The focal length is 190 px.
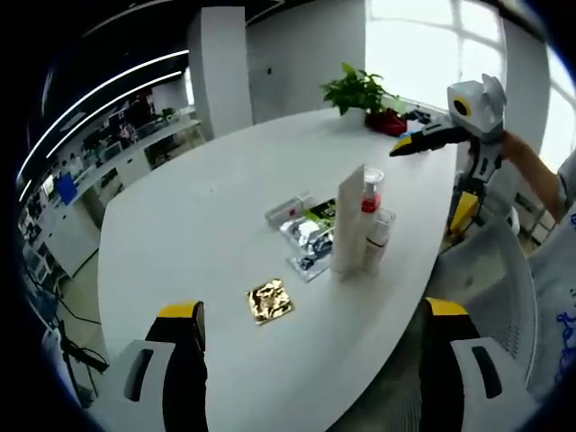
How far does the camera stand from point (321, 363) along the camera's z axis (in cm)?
20.3

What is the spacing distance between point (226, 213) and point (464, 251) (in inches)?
20.21

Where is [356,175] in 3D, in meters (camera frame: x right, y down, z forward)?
(0.052, -0.048, 0.189)

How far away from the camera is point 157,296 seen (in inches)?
10.42

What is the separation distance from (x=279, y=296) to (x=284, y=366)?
0.112m

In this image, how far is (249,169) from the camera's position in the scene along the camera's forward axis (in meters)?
0.603

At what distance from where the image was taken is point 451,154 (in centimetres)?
75.0

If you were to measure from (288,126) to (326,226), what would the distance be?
85.2cm

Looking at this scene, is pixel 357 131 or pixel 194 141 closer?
pixel 357 131

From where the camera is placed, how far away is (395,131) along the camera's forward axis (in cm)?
82.8

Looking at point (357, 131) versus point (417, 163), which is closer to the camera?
point (417, 163)

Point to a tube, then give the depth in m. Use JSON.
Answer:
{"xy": [346, 220], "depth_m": 0.201}

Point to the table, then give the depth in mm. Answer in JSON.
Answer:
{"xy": [198, 225], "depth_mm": 410}

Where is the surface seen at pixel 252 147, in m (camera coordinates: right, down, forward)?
(-0.239, -0.330, 0.772)

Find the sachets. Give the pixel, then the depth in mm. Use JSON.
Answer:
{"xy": [310, 243], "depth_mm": 355}

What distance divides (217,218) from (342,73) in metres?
2.404

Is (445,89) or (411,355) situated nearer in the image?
(411,355)

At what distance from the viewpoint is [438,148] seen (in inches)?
8.92

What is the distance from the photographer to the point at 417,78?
4.498ft

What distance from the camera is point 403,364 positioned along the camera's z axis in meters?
0.187
